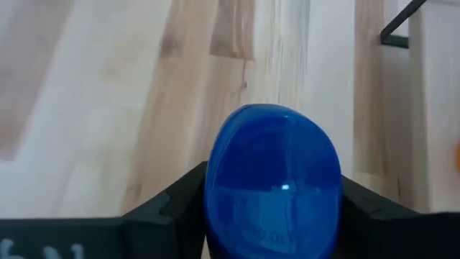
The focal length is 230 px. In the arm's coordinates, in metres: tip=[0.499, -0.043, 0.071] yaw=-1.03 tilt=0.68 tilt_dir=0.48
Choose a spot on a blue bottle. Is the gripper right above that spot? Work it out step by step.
Blue bottle: pixel (274, 183)
Spot straight below the gripper: (255, 170)
Gap right in the picture ≈ 0.001 m
Gap up in the picture ≈ -0.011 m
Picture right, in the arm's axes = (cos(yaw), sin(yaw)) = (cos(-1.03), sin(-1.03)) = (0.515, -0.857)
Picture up, in the arm's axes = (-sin(yaw), cos(yaw)) = (0.857, 0.515)
Move = gap right × picture right + gap up × picture up = 0.001 × (0.515, -0.857) + (-0.011) × (0.857, 0.515) = (-0.009, -0.007) m
Target = tip + move = (0.499, -0.043) + (-0.009, -0.007) = (0.490, -0.050) m
Distance to move = √((-0.009)² + (-0.007)²) = 0.011 m
Lined up (within 0.02 m)? 0.011 < 0.02, so yes
